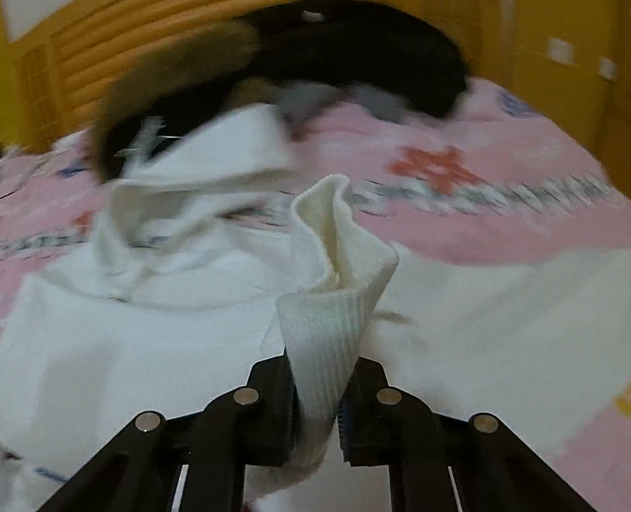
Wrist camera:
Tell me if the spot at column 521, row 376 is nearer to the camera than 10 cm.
no
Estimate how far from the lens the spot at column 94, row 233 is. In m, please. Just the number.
0.367
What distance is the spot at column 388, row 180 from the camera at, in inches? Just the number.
17.3
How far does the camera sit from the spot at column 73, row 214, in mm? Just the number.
477
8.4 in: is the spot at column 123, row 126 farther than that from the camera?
yes
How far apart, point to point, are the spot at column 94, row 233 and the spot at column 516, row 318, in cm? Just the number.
52.1
